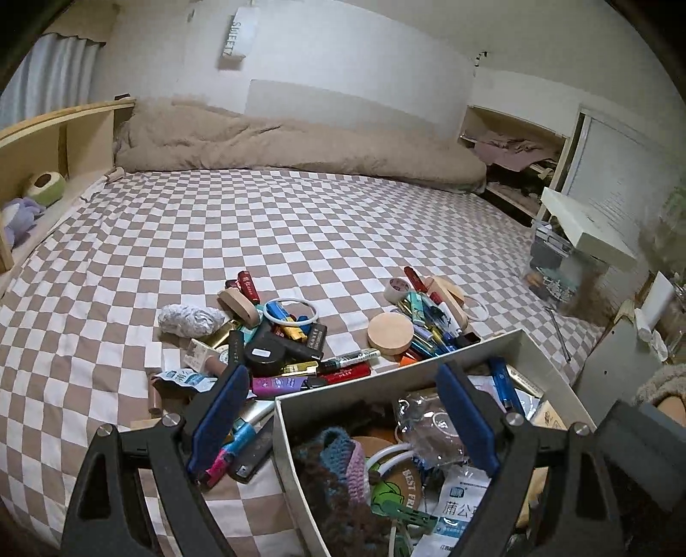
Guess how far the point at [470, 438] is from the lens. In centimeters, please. 7.2 cm
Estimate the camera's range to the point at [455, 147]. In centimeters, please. 134.3 cm
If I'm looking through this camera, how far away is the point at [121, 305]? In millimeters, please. 293 mm
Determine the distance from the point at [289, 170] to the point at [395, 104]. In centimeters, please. 85.6 cm
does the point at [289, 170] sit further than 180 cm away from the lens no
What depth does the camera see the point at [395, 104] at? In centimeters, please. 124.1 cm
